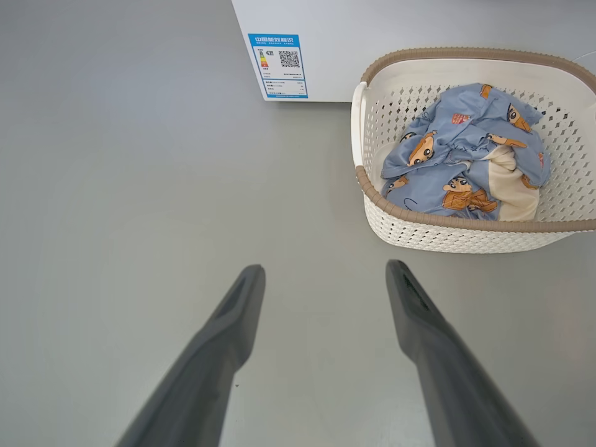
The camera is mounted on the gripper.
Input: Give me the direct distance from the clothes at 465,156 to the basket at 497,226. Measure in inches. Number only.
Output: 4.3
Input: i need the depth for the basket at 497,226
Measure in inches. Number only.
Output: 9.6
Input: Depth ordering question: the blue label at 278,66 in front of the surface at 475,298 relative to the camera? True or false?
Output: false
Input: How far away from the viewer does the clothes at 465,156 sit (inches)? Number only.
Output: 12.5
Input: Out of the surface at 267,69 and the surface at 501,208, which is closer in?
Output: surface at 501,208
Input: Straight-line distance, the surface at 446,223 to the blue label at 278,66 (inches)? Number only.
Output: 11.8
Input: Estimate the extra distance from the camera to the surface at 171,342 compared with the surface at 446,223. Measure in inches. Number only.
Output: 4.9
